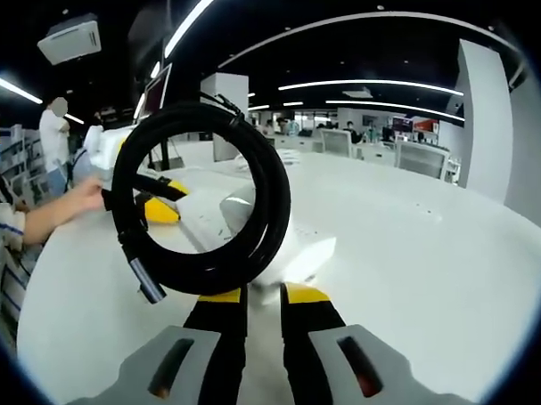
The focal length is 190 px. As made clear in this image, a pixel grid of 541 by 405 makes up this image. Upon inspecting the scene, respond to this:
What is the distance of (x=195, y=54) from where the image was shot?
299.0cm

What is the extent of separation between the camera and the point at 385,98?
3863 millimetres

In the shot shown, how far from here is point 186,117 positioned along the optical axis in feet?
0.25

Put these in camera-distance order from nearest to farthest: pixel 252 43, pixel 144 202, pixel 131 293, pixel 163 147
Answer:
pixel 131 293
pixel 144 202
pixel 163 147
pixel 252 43

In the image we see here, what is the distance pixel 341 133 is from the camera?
2.04 m

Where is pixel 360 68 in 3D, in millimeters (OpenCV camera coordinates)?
(2068, -3043, 3114)

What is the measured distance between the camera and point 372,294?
0.13 metres

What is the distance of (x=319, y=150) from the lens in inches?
100.77

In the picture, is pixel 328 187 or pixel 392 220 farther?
pixel 328 187

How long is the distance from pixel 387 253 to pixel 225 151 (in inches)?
171.78

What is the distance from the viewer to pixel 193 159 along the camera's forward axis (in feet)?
6.58

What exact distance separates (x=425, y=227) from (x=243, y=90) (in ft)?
16.71

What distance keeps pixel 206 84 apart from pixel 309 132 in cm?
301.2

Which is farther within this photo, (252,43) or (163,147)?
(252,43)

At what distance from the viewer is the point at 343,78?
383.2cm

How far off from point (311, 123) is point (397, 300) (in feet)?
18.26

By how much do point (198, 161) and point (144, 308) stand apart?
2144 millimetres

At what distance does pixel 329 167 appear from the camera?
60.8 centimetres

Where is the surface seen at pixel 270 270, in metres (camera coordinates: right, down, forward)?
(0.000, 0.045, 0.120)

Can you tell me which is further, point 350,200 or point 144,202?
point 350,200

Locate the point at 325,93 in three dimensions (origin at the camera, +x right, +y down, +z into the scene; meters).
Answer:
(1.587, -3.080, 4.565)

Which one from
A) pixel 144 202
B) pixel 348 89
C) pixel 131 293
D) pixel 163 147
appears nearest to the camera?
pixel 131 293
